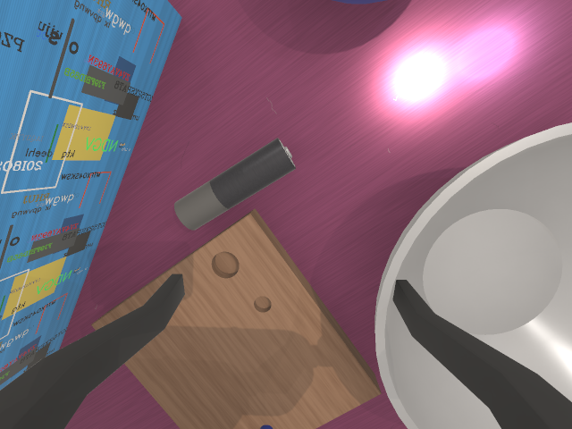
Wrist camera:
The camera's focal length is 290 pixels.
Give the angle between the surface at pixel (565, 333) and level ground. ~48 deg.
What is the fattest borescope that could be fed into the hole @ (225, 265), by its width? ~1.5 centimeters.
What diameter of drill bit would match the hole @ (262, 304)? ~1.0 centimeters.
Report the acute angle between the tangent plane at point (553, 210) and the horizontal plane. ~45 deg.
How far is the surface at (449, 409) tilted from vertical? ~30 deg.
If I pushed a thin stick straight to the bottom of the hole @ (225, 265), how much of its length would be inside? ~0.7 centimeters.
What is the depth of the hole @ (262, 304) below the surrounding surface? ~0.5 centimeters.
